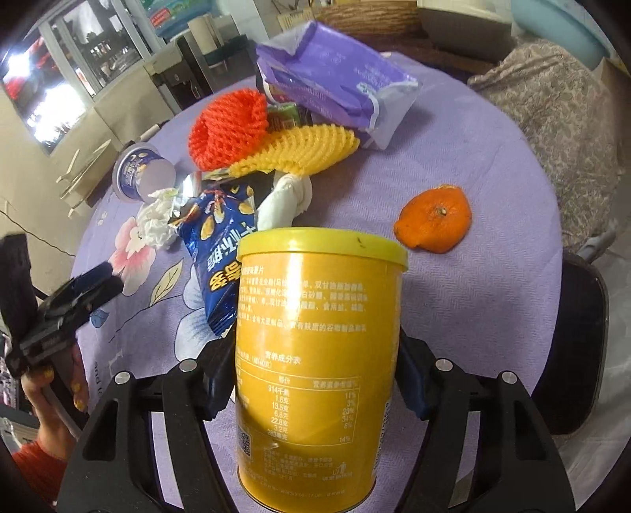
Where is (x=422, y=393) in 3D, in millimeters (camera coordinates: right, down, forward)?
(34, 44, 63)

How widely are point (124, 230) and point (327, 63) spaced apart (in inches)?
13.78

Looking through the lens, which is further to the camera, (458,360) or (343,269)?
(458,360)

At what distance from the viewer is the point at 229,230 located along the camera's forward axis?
0.466 feet

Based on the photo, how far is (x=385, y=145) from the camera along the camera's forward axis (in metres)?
0.197

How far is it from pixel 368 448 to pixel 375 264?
0.065m

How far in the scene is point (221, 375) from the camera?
2.81 inches

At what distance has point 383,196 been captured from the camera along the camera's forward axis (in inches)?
7.28

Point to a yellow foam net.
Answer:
[299,150]

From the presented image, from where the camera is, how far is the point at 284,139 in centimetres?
17.9

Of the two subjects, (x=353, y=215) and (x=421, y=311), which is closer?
(x=421, y=311)

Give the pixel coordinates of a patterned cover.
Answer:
(564, 130)

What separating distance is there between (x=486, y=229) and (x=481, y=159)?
0.253ft

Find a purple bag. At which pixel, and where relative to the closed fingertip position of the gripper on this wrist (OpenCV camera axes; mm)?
[335,79], offset (17, -199, 51)

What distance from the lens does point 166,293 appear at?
0.197 meters

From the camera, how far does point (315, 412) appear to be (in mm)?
60

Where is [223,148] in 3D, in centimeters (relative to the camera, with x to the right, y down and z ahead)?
(-7.2, -8.4, 16.8)

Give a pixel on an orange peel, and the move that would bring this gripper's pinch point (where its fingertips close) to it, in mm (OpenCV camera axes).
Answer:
[434, 225], offset (73, -55, 9)

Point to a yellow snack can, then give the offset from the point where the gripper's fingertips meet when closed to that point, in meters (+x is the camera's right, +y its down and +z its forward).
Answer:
[315, 355], offset (-0.001, -0.009, -0.067)

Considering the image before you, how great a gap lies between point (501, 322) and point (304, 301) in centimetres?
13.4

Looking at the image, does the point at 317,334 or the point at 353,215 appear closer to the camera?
the point at 317,334

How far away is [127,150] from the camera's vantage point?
23.3 cm
